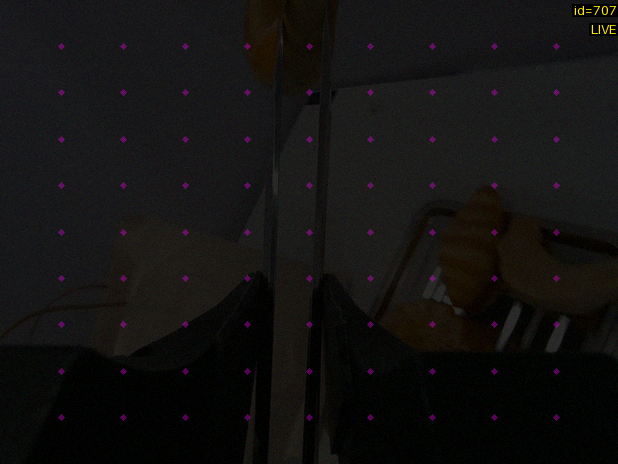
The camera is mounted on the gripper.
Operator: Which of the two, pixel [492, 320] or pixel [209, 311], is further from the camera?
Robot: Pixel [492, 320].
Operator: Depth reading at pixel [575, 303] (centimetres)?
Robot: Approx. 32.5 cm.
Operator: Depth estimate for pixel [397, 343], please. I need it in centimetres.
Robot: Approx. 8.1 cm.
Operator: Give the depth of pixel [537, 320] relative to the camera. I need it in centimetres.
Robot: Approx. 37.7 cm.
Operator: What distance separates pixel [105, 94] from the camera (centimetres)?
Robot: Approx. 73.4 cm.
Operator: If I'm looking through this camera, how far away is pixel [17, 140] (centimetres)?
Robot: Approx. 67.7 cm.
